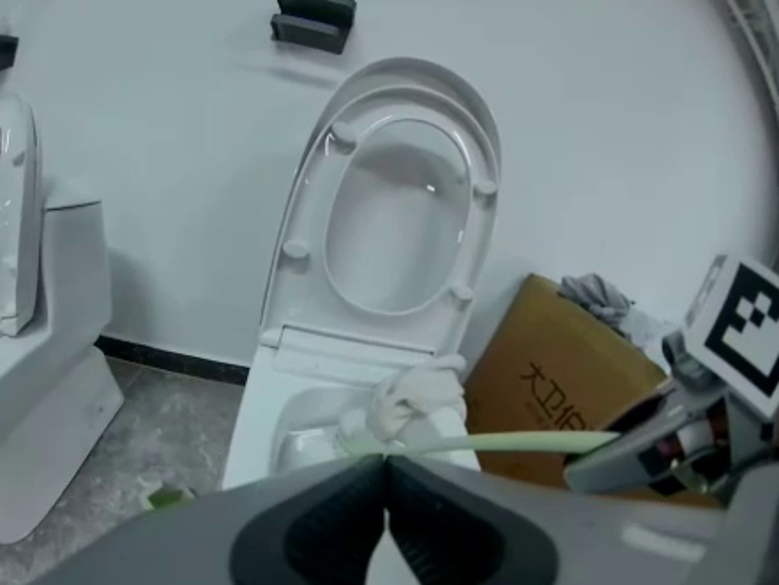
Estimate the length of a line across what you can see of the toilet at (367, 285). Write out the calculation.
True size ≈ 36.9 cm
Opposite edges: (272, 260), (468, 313)
Apparent size = √((468 − 272)² + (313 − 260)²) = 203 px
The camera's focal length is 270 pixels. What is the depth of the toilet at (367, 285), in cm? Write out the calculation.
Depth = focal length × true size ÷ apparent size = 270 × 36.9 ÷ 203 = 49.1 cm
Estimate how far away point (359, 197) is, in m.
0.44
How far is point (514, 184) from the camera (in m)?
0.66
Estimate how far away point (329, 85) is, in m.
0.49
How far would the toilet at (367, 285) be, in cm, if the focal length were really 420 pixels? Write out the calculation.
Depth = focal length × true size ÷ apparent size = 420 × 36.9 ÷ 203 = 76.3 cm
